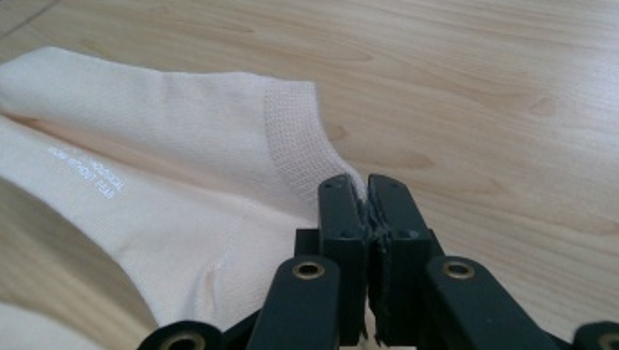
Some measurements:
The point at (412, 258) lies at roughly 72mm from the camera.
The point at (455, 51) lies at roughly 236mm from the camera.
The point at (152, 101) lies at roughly 133mm from the camera.
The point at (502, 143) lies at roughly 189mm from the camera.
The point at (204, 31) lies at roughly 304mm from the camera.
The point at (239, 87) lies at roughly 116mm from the camera.
